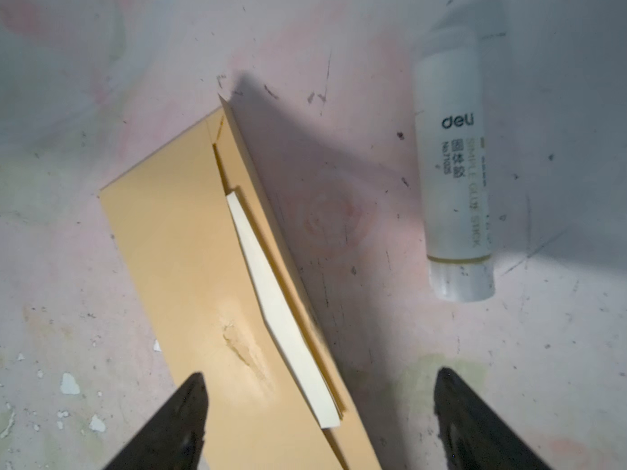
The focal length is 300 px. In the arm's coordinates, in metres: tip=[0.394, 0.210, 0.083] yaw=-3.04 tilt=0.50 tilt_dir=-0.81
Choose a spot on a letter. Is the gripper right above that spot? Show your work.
Letter: pixel (279, 318)
Spot straight below the gripper: (354, 306)
Error right in the picture: about -0.042 m
Error up in the picture: about -0.011 m
Picture right, in the arm's axes = (cos(yaw), sin(yaw)) = (cos(-3.04), sin(-3.04)) = (-0.995, -0.101)
Picture up, in the arm's axes = (-sin(yaw), cos(yaw)) = (0.101, -0.995)
Move = error right * picture right + error up * picture up = -0.042 * (-0.995, -0.101) + (-0.011) * (0.101, -0.995) = (0.041, 0.015) m
New position = tip + move = (0.394, 0.210) + (0.041, 0.015) = (0.435, 0.225) m
Distance to move = sqrt(0.041^2 + 0.015^2) = 0.044 m
Lined up (within 0.02 m)? 0.044 >= 0.02, so no
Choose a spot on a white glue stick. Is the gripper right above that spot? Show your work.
White glue stick: pixel (456, 179)
Spot straight below the gripper: (354, 306)
Error right in the picture: about 0.043 m
Error up in the picture: about 0.061 m
Picture right, in the arm's axes = (cos(yaw), sin(yaw)) = (cos(-3.04), sin(-3.04)) = (-0.995, -0.101)
Picture up, in the arm's axes = (-sin(yaw), cos(yaw)) = (0.101, -0.995)
Move = error right * picture right + error up * picture up = 0.043 * (-0.995, -0.101) + 0.061 * (0.101, -0.995) = (-0.037, -0.065) m
New position = tip + move = (0.394, 0.210) + (-0.037, -0.065) = (0.357, 0.145) m
Distance to move = sqrt((-0.037)^2 + (-0.065)^2) = 0.075 m
Lined up (within 0.02 m)? 0.075 >= 0.02, so no
